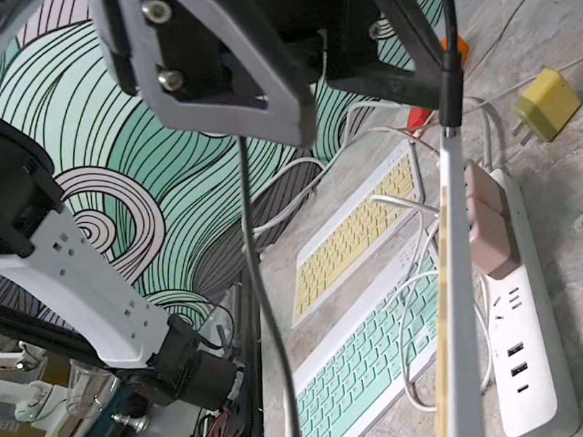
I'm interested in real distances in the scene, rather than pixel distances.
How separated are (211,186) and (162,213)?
9.0cm

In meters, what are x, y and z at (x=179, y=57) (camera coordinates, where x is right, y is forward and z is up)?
(-0.035, 0.193, 0.052)

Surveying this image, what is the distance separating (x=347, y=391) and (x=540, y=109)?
0.30m

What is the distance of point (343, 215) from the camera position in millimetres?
684

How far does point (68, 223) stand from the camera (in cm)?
55.5

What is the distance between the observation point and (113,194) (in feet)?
2.95

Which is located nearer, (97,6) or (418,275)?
(97,6)

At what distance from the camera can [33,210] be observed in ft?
1.71

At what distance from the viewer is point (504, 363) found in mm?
282

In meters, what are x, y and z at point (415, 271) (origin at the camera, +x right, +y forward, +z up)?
(0.122, 0.464, -0.048)

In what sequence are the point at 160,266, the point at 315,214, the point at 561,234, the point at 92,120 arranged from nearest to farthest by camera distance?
the point at 561,234
the point at 315,214
the point at 92,120
the point at 160,266

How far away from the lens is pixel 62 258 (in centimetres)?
54.4

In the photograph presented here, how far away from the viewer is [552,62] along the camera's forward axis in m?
0.43

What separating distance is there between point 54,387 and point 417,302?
1.36 m

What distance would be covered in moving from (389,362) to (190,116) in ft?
1.00

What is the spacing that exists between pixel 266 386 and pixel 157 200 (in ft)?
1.28

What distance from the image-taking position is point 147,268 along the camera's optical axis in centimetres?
94.9

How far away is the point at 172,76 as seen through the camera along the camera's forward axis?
19.5cm

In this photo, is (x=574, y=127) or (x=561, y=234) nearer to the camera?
(x=561, y=234)

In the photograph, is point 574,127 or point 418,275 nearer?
point 574,127

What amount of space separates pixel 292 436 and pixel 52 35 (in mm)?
623

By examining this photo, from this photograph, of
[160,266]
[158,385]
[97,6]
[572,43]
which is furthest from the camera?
[160,266]

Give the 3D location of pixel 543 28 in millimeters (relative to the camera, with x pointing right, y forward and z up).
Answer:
(265, 475, 193)
